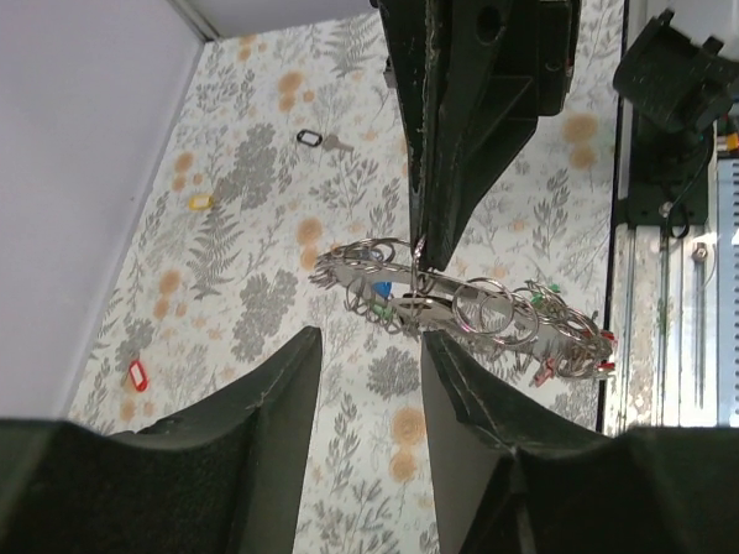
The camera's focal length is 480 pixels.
Is the spot at (428, 67) more than 3 in from where the picture was taken?
1: No
2: Yes
Answer: 2
From the camera, how far is the spot at (319, 393)?
1: 40.1 in
2: 6.7 in
3: 12.1 in
4: 22.0 in
Answer: 4
Find the depth of the spot at (375, 450).
1: 44.1 in
2: 20.2 in
Answer: 2
What is the depth value of the spot at (142, 21)?
1: 3.1 in
2: 32.3 in
3: 14.8 in
4: 6.7 in
Answer: 2
Tell me the distance from the viewpoint to the spot at (355, 387).
1: 21.5 in
2: 43.0 in
Answer: 1
Depth ordering question: the spot at (48, 120) in front of the spot at (199, 80) relative to the camera?
1: No
2: Yes
Answer: 2
Q: distance between the spot at (142, 21) and the spot at (375, 450)?
1: 31.4 in
2: 57.8 in
Answer: 1
